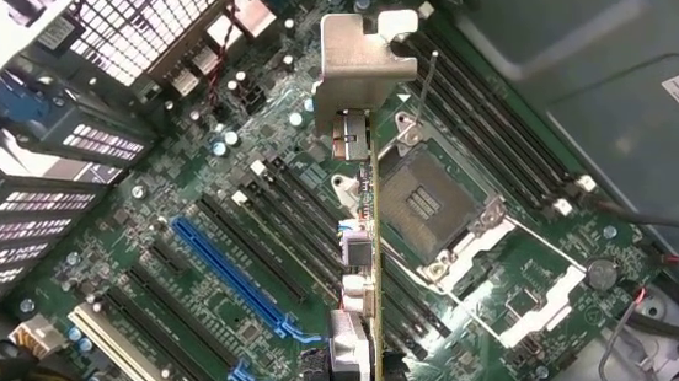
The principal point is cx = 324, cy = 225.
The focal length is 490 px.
1. Express the location of the square metal CPU socket relative to the camera as a 3D vector in centimetres, with the axes being x forward, y left, z up.
30.3, -6.3, 1.3
